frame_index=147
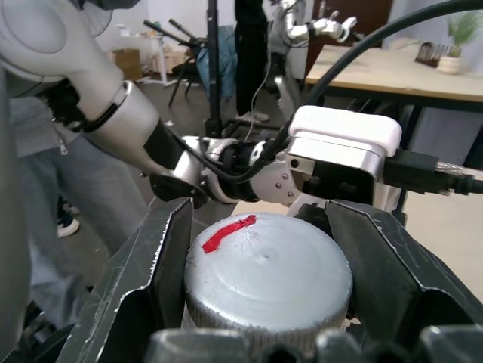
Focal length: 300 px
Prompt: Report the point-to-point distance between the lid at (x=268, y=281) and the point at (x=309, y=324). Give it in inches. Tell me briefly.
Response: Just about 0.6 inches.

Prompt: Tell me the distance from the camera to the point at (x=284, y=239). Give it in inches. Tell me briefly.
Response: Looks like 3.5 inches.

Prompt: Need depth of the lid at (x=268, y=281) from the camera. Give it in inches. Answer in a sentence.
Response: That's 3.0 inches.

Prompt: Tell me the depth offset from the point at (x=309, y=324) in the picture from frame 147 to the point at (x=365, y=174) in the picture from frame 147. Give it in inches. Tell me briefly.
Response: Around 2.3 inches deeper.

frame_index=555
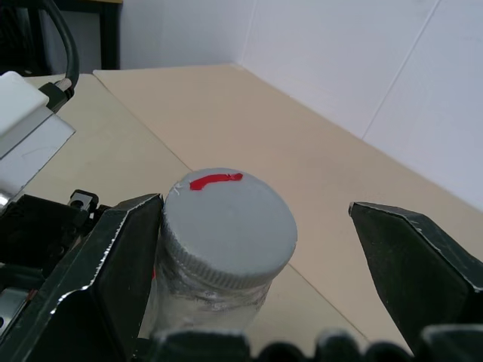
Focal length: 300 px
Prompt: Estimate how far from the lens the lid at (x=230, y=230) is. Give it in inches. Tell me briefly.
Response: 3.3 inches or so.

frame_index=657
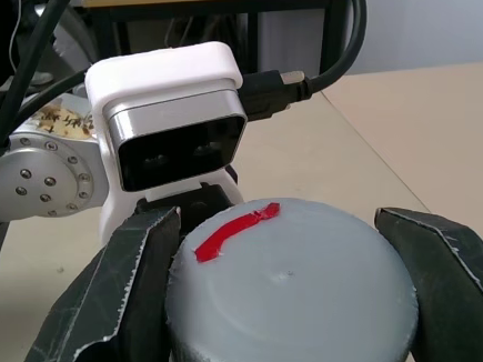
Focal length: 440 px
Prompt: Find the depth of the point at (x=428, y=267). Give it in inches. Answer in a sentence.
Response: The point at (x=428, y=267) sits about 3.0 inches away.

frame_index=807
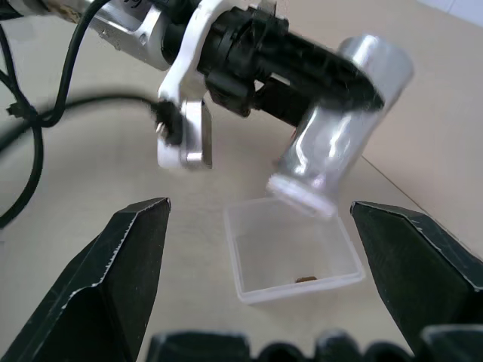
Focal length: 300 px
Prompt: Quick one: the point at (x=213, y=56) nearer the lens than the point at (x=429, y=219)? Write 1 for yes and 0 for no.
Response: 0

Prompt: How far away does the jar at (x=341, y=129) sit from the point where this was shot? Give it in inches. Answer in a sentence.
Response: Its depth is about 6.6 inches.

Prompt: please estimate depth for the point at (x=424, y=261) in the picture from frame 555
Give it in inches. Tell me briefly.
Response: Approximately 2.6 inches.

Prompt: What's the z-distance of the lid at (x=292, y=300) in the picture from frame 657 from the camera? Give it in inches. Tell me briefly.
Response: Depth: 3.0 inches.

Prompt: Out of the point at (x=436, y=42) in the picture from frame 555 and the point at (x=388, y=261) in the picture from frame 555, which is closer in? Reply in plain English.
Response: Should be the point at (x=388, y=261) in the picture from frame 555.

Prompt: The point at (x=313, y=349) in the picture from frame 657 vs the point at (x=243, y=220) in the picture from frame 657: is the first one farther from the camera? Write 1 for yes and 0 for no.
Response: 0

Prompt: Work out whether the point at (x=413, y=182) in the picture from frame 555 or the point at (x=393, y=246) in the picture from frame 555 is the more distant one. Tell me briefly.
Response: Probably the point at (x=413, y=182) in the picture from frame 555.

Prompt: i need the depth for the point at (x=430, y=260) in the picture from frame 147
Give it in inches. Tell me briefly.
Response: Estimated at 2.5 inches.

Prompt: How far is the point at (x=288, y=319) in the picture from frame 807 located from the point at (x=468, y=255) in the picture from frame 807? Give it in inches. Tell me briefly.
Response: About 7.0 inches apart.

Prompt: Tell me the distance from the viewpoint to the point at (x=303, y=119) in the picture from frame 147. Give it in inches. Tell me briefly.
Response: Maybe 5.7 inches.

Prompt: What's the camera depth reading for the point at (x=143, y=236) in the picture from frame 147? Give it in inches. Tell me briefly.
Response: 2.9 inches or so.

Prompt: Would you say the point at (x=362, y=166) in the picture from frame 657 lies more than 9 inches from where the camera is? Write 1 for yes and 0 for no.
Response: 1

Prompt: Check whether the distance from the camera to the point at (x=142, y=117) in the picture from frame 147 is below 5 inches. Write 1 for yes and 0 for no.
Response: 0

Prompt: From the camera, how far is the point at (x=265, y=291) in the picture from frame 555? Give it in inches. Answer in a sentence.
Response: I'd estimate 3.8 inches.

